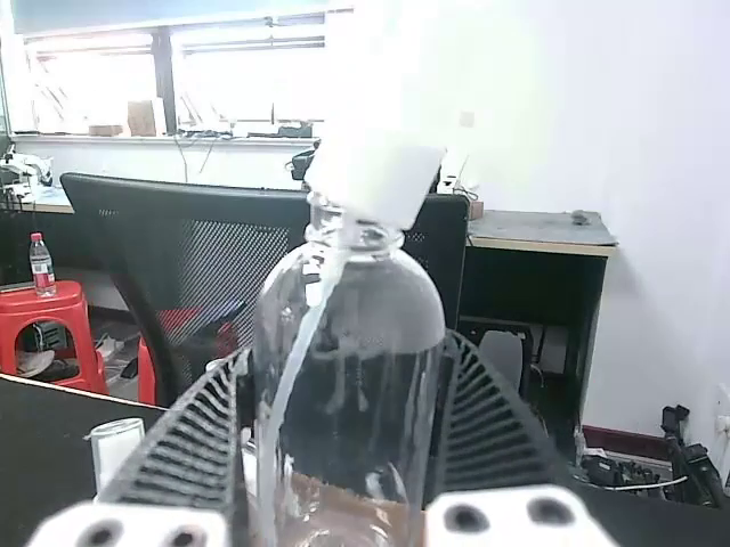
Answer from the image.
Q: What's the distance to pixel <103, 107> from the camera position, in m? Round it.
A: 2.50 metres
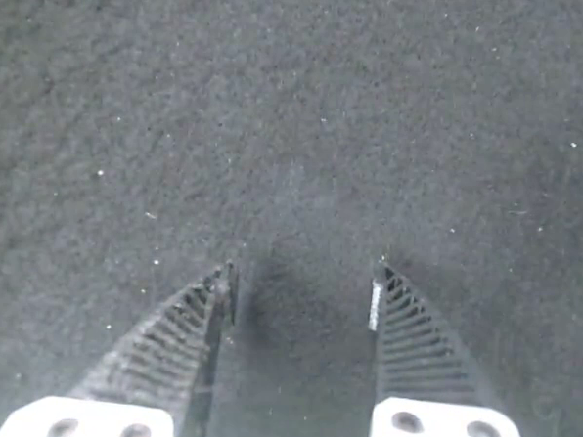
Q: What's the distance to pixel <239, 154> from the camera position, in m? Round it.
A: 0.14 metres
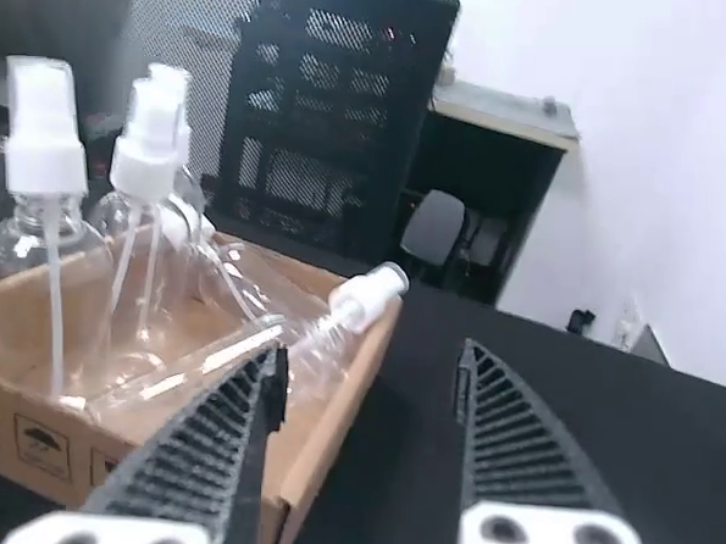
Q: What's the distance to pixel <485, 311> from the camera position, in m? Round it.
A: 0.40 metres
